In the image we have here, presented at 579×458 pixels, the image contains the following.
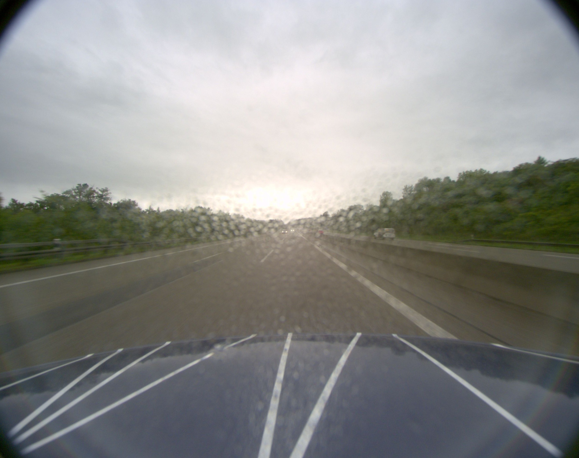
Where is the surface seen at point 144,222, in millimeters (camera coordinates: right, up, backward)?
(-19154, 1098, -26613)

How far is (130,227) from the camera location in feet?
81.5

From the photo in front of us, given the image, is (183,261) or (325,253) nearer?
(183,261)

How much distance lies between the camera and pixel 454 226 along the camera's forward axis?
34.9 metres

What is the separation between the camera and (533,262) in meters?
10.6

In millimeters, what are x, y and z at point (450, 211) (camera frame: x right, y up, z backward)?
(29447, 3636, -37489)

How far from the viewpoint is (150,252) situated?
17112 mm

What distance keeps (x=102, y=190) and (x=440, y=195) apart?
108105 mm

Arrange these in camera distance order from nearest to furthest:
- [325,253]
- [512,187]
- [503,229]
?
[325,253] < [503,229] < [512,187]

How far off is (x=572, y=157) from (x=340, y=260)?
48.0 metres

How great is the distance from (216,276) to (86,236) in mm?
18477

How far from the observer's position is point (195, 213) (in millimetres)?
38220

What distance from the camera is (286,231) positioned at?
258 feet

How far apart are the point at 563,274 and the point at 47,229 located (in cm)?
2914

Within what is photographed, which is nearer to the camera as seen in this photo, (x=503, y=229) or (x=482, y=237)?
(x=503, y=229)

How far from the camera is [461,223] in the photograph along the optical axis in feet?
110

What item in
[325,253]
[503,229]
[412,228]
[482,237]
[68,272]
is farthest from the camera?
[412,228]

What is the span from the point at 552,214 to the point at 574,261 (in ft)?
62.4

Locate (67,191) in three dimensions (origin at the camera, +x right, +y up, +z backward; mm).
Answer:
(-72943, 12975, -66463)

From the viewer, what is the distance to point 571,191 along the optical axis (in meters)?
23.6

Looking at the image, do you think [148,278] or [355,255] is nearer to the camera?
[148,278]

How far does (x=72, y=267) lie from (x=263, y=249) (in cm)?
1099

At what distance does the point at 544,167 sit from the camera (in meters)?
31.7
